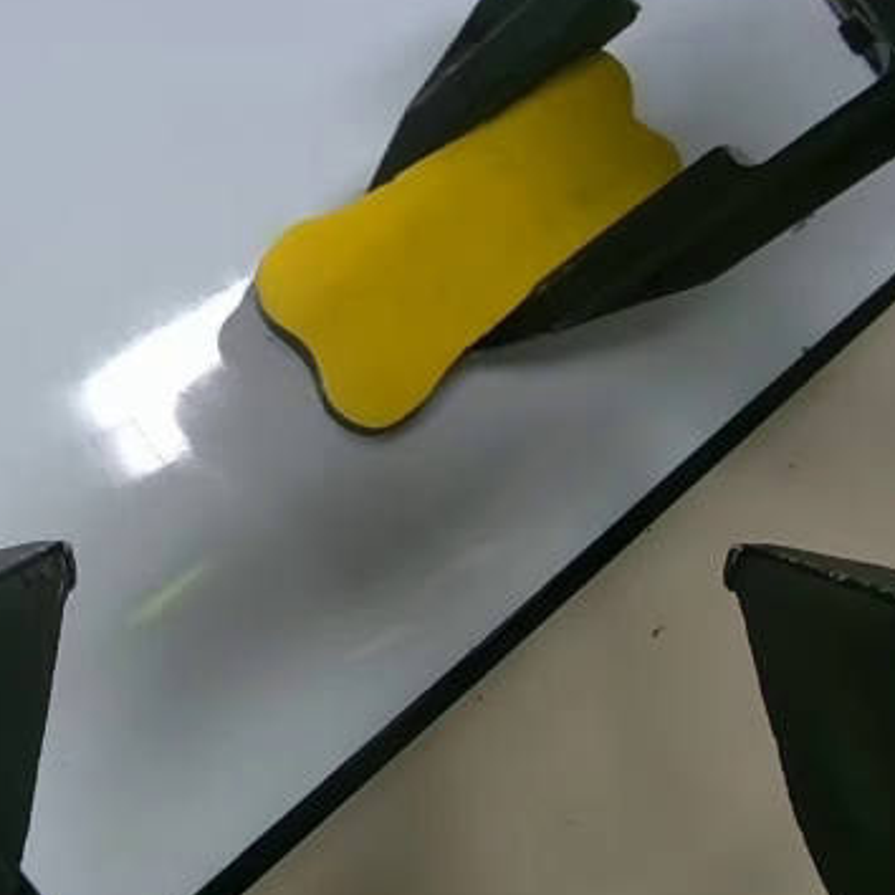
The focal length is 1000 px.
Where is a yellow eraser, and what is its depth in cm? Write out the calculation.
Location: (383, 286)
Opposite edges: (303, 354), (638, 122)
Size in pixels = √((638 - 303)² + (354 - 122)²) = 407 px
Physical size ≈ 6.5 cm
Distance from the camera = focal length · physical size / size in pixels = 1000 · 6.5 / 407 = 16.0 cm
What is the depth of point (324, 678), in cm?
15.9
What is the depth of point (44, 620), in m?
0.095
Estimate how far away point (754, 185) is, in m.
0.134
